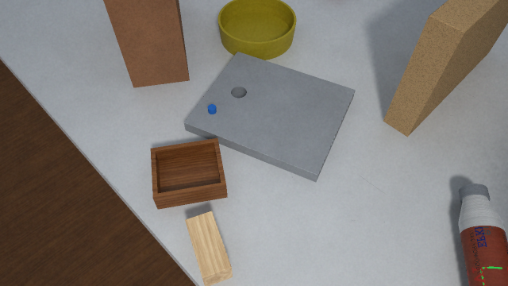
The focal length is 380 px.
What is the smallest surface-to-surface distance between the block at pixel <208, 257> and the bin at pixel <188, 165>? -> 3cm
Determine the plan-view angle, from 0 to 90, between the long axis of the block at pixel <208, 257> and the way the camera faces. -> 22 deg
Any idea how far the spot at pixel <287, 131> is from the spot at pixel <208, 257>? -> 20cm
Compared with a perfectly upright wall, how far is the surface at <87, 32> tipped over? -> 90 deg
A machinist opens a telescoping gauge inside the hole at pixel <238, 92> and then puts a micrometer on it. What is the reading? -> 2cm
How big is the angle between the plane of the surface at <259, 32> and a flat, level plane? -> 0 deg
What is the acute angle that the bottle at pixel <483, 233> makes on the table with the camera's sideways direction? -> 81 deg
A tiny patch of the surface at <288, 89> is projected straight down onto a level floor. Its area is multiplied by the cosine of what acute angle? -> 0 deg
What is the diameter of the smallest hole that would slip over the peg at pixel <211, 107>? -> 1cm
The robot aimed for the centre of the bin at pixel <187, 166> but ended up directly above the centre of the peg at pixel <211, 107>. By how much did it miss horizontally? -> 10cm
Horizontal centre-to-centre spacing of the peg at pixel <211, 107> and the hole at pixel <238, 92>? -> 5cm
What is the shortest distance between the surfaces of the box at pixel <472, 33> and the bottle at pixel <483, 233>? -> 10cm
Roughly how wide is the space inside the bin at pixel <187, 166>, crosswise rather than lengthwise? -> 6cm
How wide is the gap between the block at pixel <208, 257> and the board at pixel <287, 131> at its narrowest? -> 10cm
